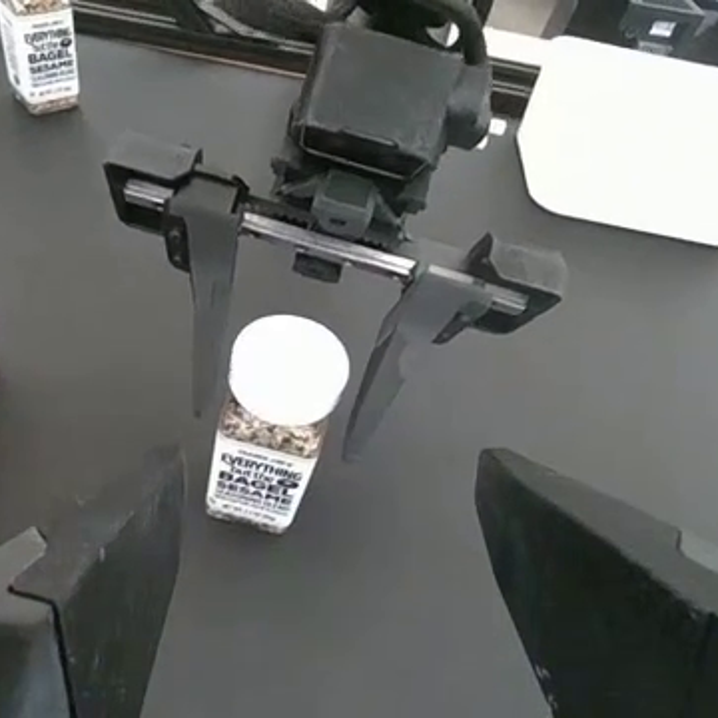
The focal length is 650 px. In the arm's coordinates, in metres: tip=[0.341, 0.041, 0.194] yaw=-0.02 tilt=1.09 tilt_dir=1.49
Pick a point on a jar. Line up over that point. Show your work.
Jar: at (280, 423)
Where the gripper would land: below the picture
Gap right in the picture: about 0.003 m
Gap up in the picture: about 0.081 m
Picture right, in the arm's axes = (cos(yaw), sin(yaw)) = (cos(-0.02), sin(-0.02)) = (1.000, -0.020)
Picture up, in the arm's axes = (-sin(yaw), cos(yaw)) = (0.020, 1.000)
Move = gap right * picture right + gap up * picture up = 0.003 * (1.000, -0.020) + 0.081 * (0.020, 1.000) = (0.005, 0.081) m
New position = tip + move = (0.341, 0.041) + (0.005, 0.081) = (0.346, 0.122) m
Distance to move = sqrt(0.005^2 + 0.081^2) = 0.081 m
Lined up to begin with (within 0.02 m)? 0.081 >= 0.02, so no
